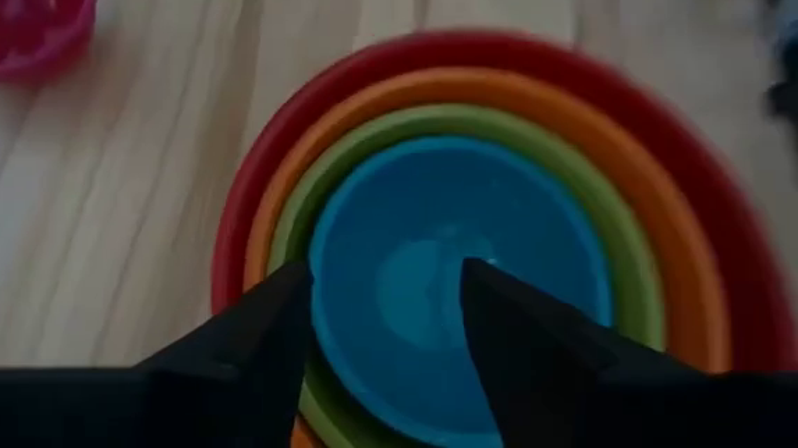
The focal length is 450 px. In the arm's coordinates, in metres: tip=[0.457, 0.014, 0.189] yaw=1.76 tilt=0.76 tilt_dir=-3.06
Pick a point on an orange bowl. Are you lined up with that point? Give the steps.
Orange bowl: pixel (282, 185)
Where the gripper would land if it went straight down: (351, 338)
Error right in the picture ≈ -0.036 m
Error up in the picture ≈ 0.062 m
Picture right, in the arm's axes = (cos(yaw), sin(yaw)) = (cos(1.76), sin(1.76)) = (-0.188, 0.982)
Picture up, in the arm's axes = (-sin(yaw), cos(yaw)) = (-0.982, -0.188)
Move = error right × picture right + error up × picture up = -0.036 × (-0.188, 0.982) + 0.062 × (-0.982, -0.188) = (-0.054, -0.047) m
New position = tip + move = (0.457, 0.014) + (-0.054, -0.047) = (0.403, -0.033) m
Distance to move = √((-0.054)² + (-0.047)²) = 0.072 m
Lined up (within 0.02 m)? 0.072 ≥ 0.02, so no
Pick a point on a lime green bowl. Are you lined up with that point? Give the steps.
Lime green bowl: pixel (464, 120)
Where the gripper would land if it went straight down: (351, 338)
Error right in the picture ≈ 0.057 m
Error up in the picture ≈ 0.109 m
Picture right, in the arm's axes = (cos(yaw), sin(yaw)) = (cos(1.76), sin(1.76)) = (-0.188, 0.982)
Picture up, in the arm's axes = (-sin(yaw), cos(yaw)) = (-0.982, -0.188)
Move = error right × picture right + error up × picture up = 0.057 × (-0.188, 0.982) + 0.109 × (-0.982, -0.188) = (-0.118, 0.035) m
New position = tip + move = (0.457, 0.014) + (-0.118, 0.035) = (0.339, 0.049) m
Distance to move = √((-0.118)² + 0.035²) = 0.123 m
Lined up (within 0.02 m)? 0.123 ≥ 0.02, so no
